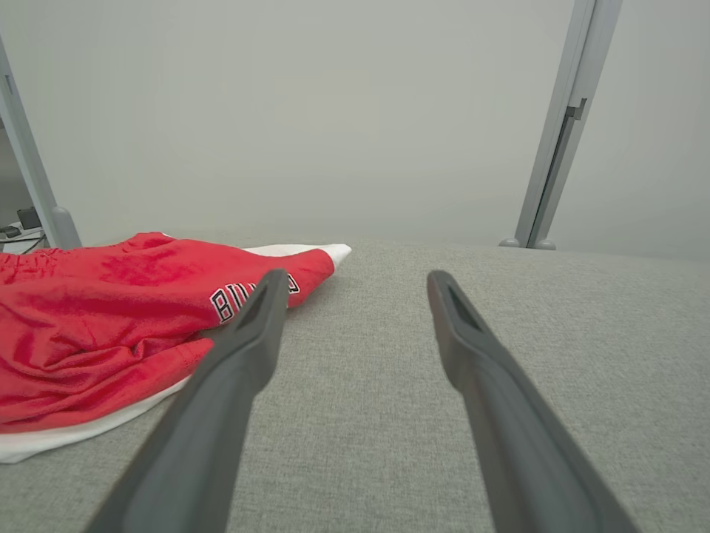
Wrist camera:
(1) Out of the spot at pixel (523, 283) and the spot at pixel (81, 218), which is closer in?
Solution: The spot at pixel (523, 283)
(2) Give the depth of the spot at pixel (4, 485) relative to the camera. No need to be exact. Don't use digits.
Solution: Eighteen centimetres
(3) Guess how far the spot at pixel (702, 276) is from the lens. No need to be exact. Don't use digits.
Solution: Thirty-six centimetres
